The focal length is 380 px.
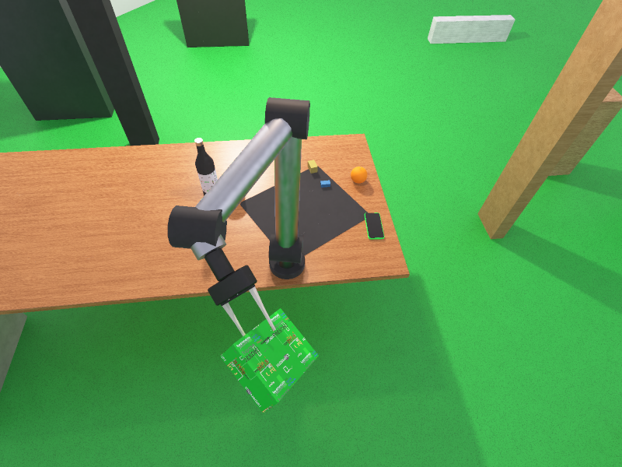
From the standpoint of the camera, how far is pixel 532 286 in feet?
7.175

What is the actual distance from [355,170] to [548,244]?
4.833 feet

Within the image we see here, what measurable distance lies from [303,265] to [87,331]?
1276mm

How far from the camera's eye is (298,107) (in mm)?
1042

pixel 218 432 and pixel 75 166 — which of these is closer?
pixel 218 432

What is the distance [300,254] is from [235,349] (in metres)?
0.554

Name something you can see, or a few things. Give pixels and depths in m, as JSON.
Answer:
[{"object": "phone", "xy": [374, 226], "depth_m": 1.627}, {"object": "bottle", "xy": [204, 167], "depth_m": 1.556}, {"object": "box", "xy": [270, 359], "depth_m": 0.897}]

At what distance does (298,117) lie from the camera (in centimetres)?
104.0

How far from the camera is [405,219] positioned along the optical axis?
2467 mm

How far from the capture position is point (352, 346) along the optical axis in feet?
6.360

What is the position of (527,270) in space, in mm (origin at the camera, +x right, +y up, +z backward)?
(1289, -220, -2254)

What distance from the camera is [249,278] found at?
91.7 centimetres

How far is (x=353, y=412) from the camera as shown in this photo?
1.749 meters

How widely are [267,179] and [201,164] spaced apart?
1.132ft

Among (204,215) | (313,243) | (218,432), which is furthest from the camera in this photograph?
(218,432)

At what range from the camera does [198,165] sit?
1.554 metres

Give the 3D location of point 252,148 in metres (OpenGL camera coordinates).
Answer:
(-0.156, 0.227, -1.008)

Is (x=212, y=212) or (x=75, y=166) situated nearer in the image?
(x=212, y=212)
